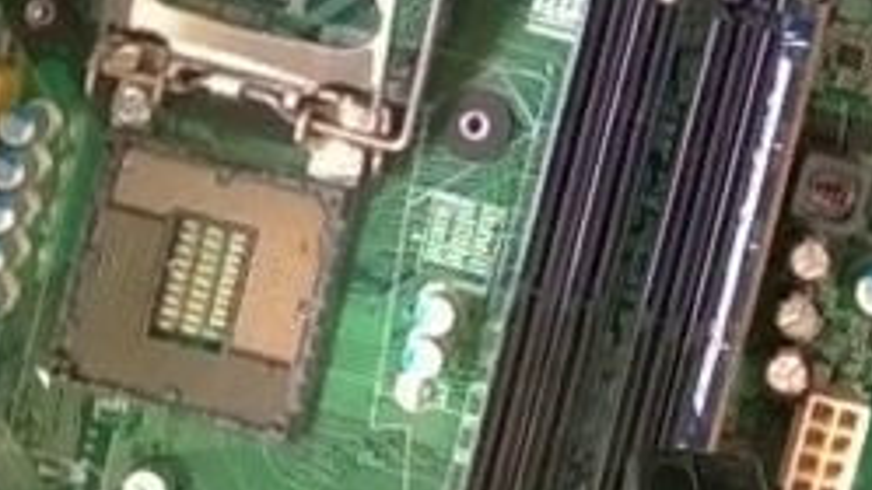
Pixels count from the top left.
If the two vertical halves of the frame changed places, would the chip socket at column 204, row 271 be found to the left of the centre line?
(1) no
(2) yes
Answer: (1)
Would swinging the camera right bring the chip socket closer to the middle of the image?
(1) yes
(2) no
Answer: (2)
